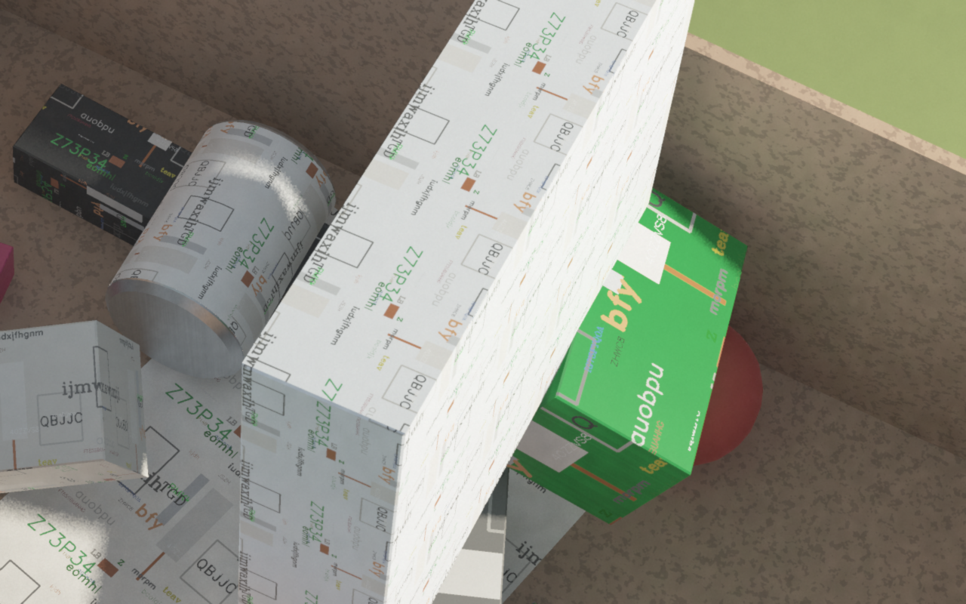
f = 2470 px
Question: Please determine how far apart the can at pixel (221, 249) and the box at pixel (638, 368) are. A rough figure will do. Write numbers in words.
Answer: twenty-two centimetres

Question: Which of these is closer to the viewer: the box at pixel (638, 368) or pixel (152, 113)?
Answer: the box at pixel (638, 368)

Question: Need depth of the can at pixel (221, 249) from the camera. A rough figure will do. Write numbers in words.
Answer: one hundred seventeen centimetres

Question: Which would the camera see as farther away: pixel (958, 149) or pixel (511, 548)?
Answer: pixel (958, 149)

Question: Please tell me whether pixel (336, 125) or pixel (958, 145) is farther from the camera.
Answer: pixel (958, 145)

Question: What's the camera's distance to pixel (120, 247)? A rough figure will do. Write numbers in words.
Answer: one hundred twenty-five centimetres

Question: Camera distance of pixel (81, 176)? A rough figure will do. Write numbers in words.
Answer: one hundred twenty-two centimetres

